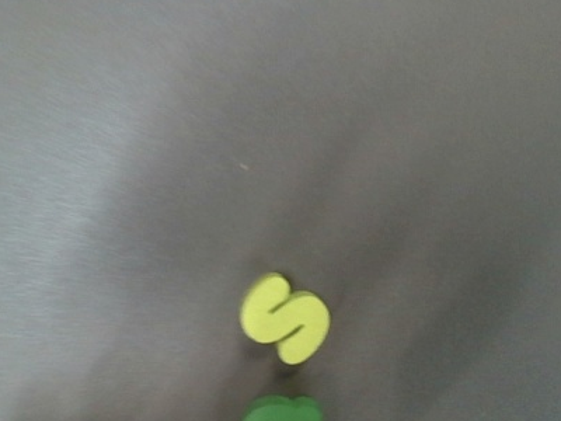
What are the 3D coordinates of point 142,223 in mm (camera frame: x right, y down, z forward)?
(-39, 4, 151)

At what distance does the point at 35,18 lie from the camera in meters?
0.147

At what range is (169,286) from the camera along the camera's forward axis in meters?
0.152

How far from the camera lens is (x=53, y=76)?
0.485 ft

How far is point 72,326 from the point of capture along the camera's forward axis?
149 millimetres

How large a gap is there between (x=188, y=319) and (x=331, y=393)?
48 millimetres

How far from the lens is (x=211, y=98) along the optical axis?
15.4 cm

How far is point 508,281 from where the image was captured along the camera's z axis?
16.6 centimetres

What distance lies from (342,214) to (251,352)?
0.048m

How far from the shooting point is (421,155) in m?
0.162

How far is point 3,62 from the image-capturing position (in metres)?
0.146

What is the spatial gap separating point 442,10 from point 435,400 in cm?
11.4

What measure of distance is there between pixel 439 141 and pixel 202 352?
0.301 feet

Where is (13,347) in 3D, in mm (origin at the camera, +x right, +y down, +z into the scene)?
(-76, 39, 147)

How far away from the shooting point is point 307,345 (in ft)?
0.493

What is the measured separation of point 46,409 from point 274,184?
92 millimetres

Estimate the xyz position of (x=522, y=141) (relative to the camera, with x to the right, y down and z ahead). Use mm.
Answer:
(70, -20, 166)
